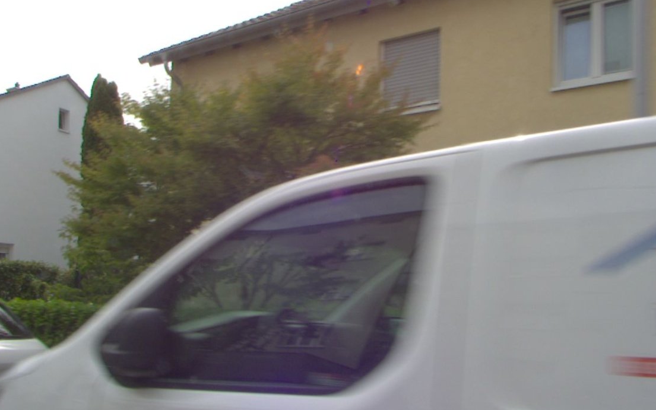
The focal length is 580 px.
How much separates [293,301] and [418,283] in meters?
0.40

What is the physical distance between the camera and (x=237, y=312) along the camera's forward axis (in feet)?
6.13

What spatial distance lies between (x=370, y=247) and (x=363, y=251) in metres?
0.02

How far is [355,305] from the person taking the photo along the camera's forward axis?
322 centimetres

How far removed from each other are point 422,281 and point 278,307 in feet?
1.71

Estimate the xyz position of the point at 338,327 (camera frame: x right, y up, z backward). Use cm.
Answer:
(5, -67, -326)

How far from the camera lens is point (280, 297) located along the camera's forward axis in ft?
5.50

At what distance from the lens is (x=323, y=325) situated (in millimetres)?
3277

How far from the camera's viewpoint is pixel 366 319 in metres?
3.21

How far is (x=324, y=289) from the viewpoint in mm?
1595

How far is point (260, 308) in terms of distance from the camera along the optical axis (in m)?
1.74

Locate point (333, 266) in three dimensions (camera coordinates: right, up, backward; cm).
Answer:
(2, -16, -155)

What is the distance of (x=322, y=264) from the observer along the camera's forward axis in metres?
1.65

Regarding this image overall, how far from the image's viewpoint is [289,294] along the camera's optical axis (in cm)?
162

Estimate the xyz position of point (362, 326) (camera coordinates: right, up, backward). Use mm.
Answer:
(188, -642, -3155)
